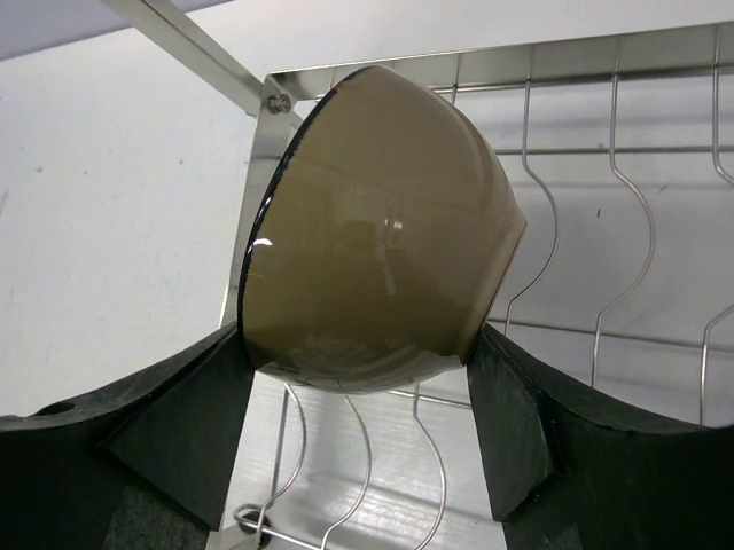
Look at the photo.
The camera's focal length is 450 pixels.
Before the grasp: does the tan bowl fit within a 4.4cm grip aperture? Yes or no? No.
